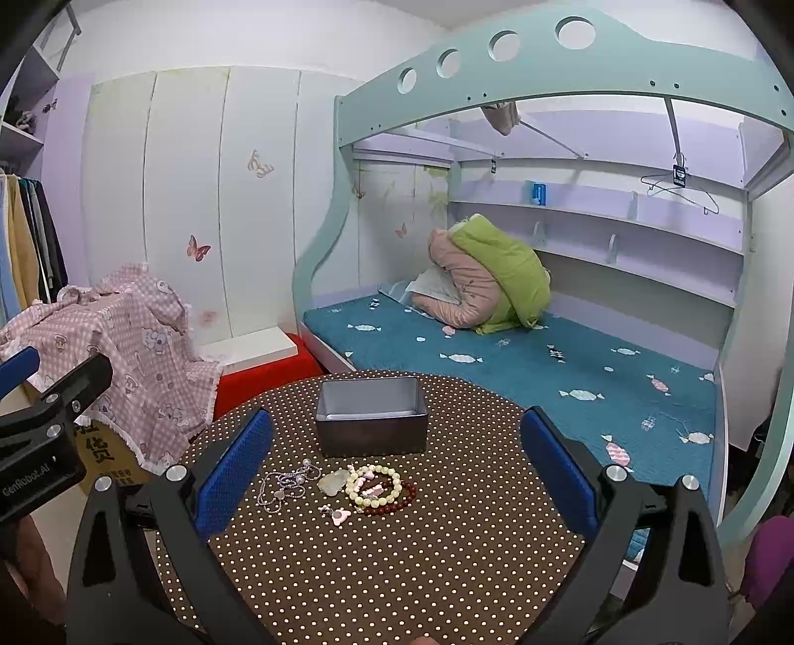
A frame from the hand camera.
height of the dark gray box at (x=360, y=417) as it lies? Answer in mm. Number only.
68
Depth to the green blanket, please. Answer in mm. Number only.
1378
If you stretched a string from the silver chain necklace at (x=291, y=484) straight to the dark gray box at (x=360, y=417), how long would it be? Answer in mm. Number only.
162
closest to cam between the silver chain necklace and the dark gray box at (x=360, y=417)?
silver chain necklace
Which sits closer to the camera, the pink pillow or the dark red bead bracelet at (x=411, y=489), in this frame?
dark red bead bracelet
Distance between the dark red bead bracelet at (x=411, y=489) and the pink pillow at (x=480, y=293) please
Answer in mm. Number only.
1175
